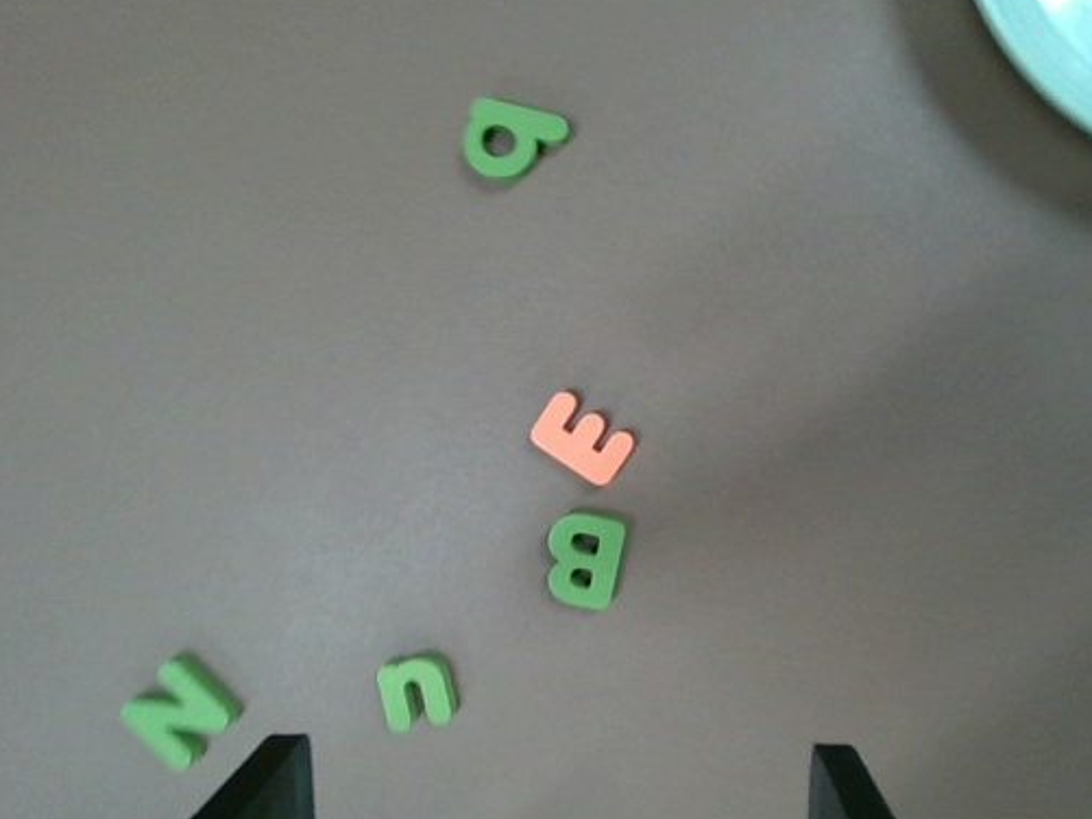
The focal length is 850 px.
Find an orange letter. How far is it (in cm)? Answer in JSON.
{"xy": [580, 445], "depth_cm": 28.4}
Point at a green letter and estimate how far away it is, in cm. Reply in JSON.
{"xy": [587, 541], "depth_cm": 29.4}
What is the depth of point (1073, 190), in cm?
27.8
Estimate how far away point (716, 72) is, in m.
0.281
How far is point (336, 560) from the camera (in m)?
0.298
